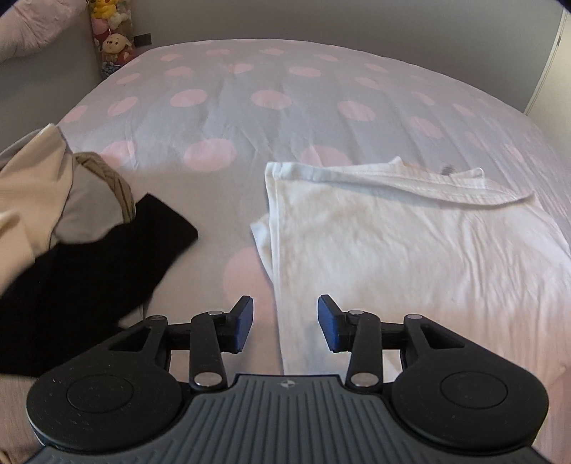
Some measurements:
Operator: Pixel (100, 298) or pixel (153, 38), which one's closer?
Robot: pixel (100, 298)
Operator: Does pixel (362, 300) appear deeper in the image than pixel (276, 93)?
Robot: no
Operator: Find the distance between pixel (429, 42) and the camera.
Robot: 114.8 centimeters
